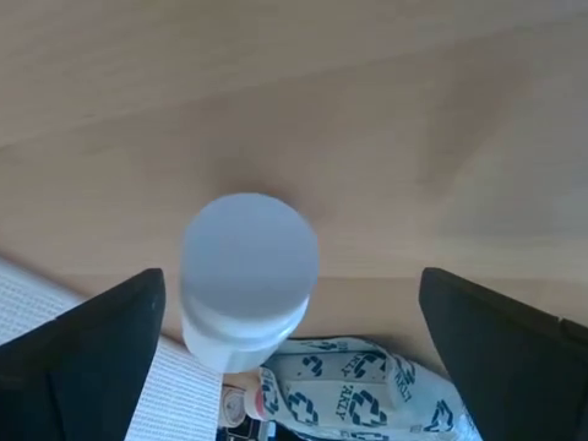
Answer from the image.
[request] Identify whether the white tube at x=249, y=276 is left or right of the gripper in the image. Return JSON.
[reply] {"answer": "left"}
